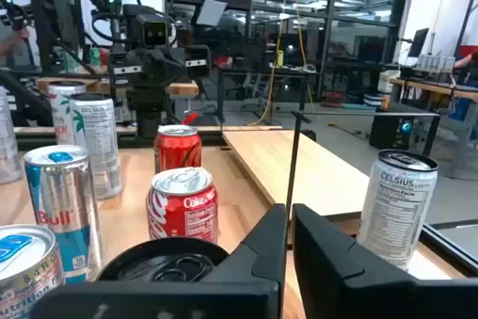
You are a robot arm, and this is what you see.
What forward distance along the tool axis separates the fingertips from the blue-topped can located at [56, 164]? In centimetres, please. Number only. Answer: 15.2
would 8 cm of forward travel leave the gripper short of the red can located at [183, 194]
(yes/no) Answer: yes
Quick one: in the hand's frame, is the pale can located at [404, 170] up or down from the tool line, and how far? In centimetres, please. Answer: down 3.8
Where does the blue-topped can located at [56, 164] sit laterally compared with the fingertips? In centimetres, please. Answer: left 19.3
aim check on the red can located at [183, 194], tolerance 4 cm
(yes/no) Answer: no
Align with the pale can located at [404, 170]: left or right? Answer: right
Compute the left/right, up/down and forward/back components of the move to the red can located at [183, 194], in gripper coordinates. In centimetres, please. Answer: left 8.0, then down 5.6, then forward 13.7
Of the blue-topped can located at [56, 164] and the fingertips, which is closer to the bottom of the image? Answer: the fingertips
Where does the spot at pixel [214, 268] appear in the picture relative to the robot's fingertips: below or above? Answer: below
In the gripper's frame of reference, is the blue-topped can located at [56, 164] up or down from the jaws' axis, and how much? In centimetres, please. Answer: down 3.5
